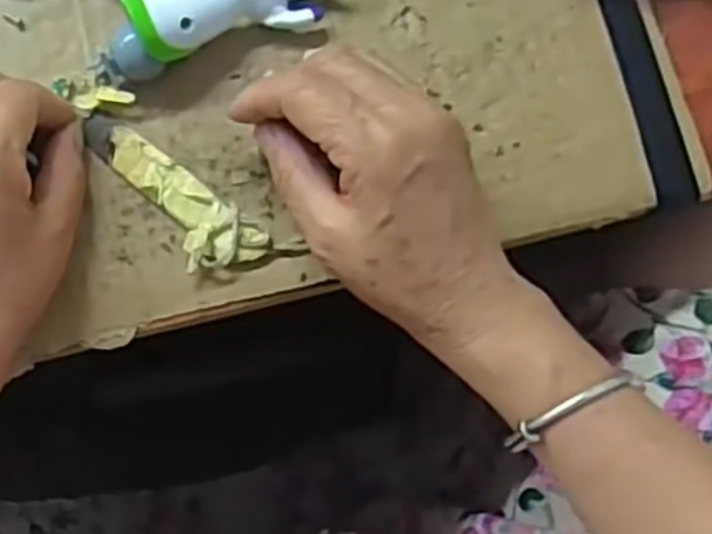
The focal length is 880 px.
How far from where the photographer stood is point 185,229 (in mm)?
365

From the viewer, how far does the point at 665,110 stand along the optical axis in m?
0.397

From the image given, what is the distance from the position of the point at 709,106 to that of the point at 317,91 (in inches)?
7.02

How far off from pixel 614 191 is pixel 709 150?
0.143ft

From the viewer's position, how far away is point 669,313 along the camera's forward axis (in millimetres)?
432

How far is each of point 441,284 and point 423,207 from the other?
1.13 inches

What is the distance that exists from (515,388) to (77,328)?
0.174m

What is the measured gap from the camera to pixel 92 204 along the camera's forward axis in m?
0.366

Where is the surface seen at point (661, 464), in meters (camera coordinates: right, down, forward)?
(0.103, 0.069, 0.325)

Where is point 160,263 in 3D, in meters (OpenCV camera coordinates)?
(-0.082, -0.001, 0.362)

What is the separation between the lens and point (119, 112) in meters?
0.374

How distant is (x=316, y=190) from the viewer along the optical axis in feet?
1.108

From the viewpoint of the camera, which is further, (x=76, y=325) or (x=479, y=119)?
(x=479, y=119)

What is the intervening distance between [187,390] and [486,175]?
0.548 meters

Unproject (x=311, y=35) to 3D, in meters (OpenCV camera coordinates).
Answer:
(-0.021, -0.102, 0.393)

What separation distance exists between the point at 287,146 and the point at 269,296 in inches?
2.55

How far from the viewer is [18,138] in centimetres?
31.1

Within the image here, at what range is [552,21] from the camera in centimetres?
40.0

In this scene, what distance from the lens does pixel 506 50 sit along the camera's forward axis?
0.398 m

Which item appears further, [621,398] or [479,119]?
[479,119]
